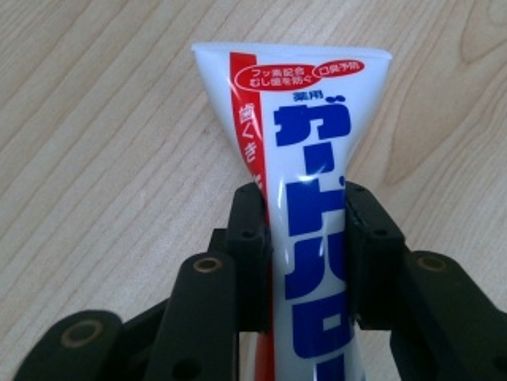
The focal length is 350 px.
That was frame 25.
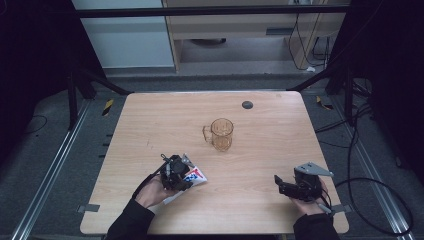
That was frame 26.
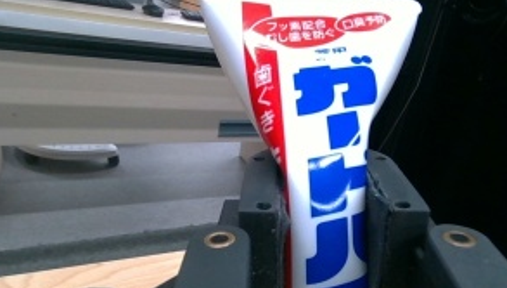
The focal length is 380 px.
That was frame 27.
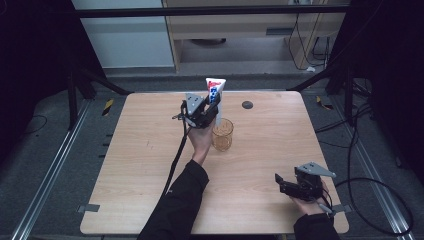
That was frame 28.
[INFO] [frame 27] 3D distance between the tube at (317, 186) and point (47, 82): 129.5 cm
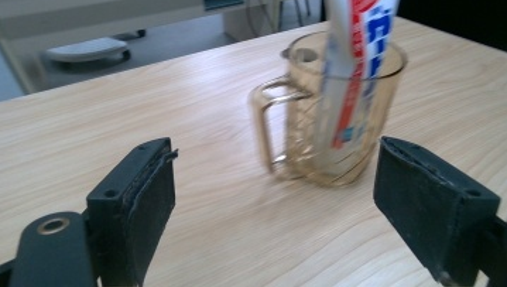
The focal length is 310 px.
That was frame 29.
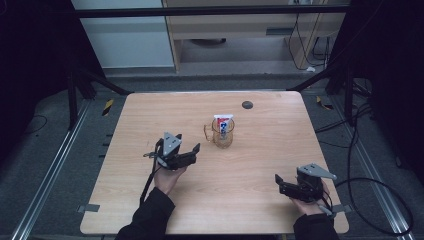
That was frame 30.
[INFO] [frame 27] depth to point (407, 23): 9.4 cm
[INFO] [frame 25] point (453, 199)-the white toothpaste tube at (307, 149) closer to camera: the white toothpaste tube at (307, 149)
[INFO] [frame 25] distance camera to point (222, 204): 12.5 cm
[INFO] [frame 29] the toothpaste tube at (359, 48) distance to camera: 19.4 cm
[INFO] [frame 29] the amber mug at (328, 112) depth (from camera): 20.6 cm
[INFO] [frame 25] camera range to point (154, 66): 13.0 cm
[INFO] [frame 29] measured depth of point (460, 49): 44.5 cm
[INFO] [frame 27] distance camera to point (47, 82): 119.4 cm
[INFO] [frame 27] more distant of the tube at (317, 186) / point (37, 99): point (37, 99)
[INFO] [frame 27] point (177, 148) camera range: 220.2 cm
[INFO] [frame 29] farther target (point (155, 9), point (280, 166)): point (155, 9)
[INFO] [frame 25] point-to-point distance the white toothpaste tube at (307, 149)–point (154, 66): 7.6 cm
